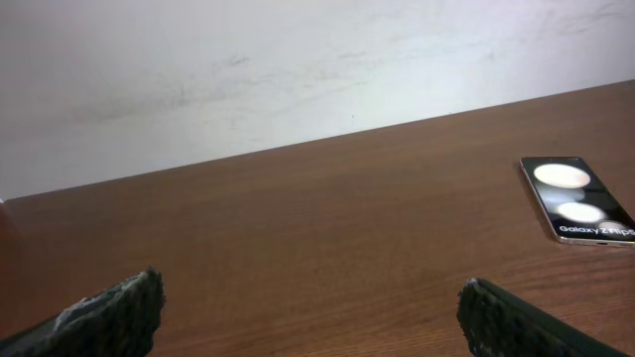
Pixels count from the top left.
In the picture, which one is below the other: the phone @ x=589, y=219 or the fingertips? the fingertips
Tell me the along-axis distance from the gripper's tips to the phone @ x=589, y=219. 20.5 cm
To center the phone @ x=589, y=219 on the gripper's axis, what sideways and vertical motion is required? right: 27.8 cm / down: 10.8 cm
